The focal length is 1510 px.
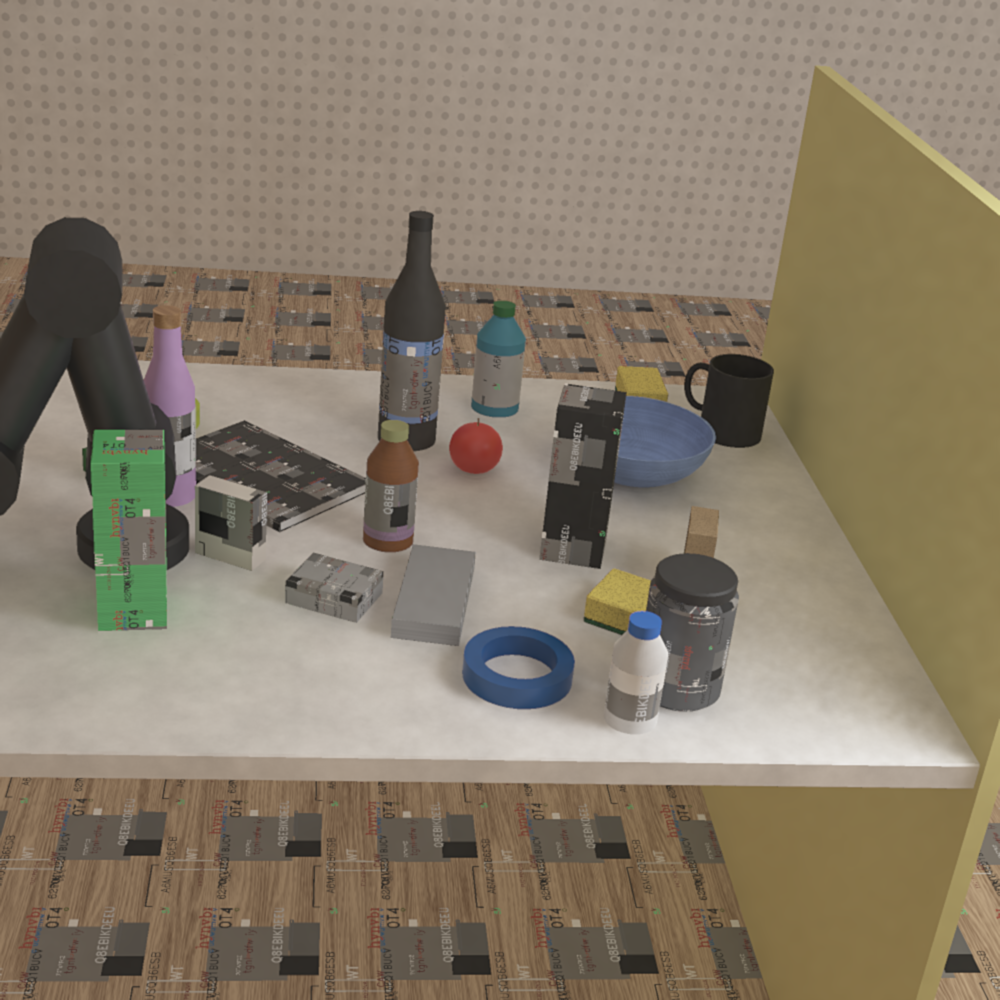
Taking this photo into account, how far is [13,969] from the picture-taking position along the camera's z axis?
1995 mm

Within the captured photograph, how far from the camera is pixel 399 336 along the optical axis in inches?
73.37

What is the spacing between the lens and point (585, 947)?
2.123m

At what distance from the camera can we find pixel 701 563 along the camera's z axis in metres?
1.468

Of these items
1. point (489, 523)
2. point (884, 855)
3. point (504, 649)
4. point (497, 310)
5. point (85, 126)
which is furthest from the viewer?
point (85, 126)

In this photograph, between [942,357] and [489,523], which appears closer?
[942,357]

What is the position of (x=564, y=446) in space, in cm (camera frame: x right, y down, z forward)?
(7.0, -5.8, 164.9)

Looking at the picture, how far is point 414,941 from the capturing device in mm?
2104

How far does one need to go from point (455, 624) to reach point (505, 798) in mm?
923

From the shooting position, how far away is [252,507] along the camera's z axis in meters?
1.605

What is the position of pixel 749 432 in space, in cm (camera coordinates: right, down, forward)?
(33.4, -9.0, 202.4)

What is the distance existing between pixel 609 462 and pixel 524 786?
3.039 ft

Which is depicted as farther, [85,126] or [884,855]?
[85,126]

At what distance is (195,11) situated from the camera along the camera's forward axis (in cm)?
405.2

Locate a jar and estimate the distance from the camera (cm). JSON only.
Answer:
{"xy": [694, 626], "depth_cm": 142.9}

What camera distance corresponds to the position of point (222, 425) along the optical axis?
1953 millimetres

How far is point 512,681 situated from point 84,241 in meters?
0.593

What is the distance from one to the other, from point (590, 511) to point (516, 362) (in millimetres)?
400
